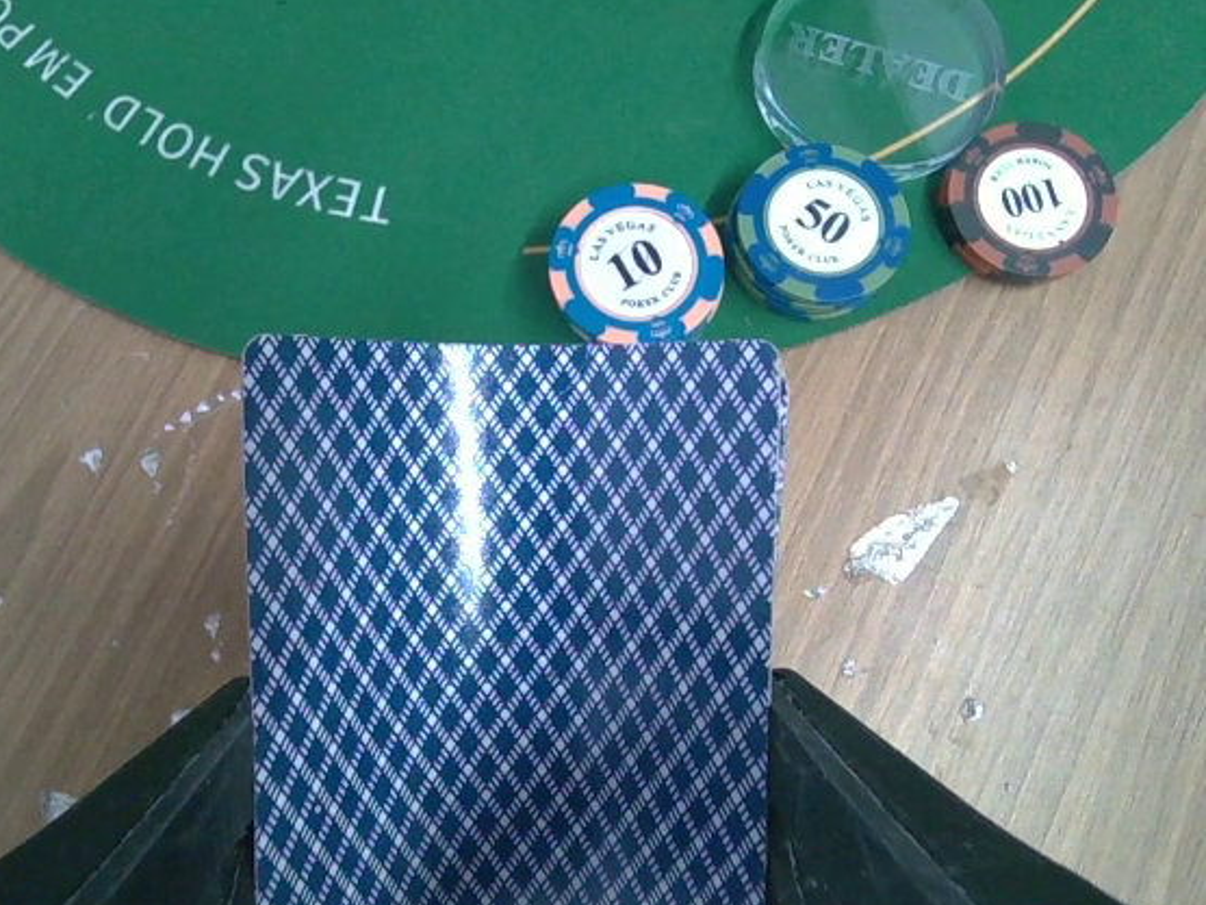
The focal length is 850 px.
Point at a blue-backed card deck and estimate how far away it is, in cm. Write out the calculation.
Position in the image: (515, 543)
Edges: (252, 634), (768, 634)
Size in pixels = 768 - 252 = 516 px
Physical size ≈ 4.9 cm
Depth = focal length × physical size / size in pixels = 850 × 4.9 / 516 = 8.1 cm
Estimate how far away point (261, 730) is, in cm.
8.0
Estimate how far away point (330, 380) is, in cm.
7.9
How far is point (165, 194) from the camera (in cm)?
22.4
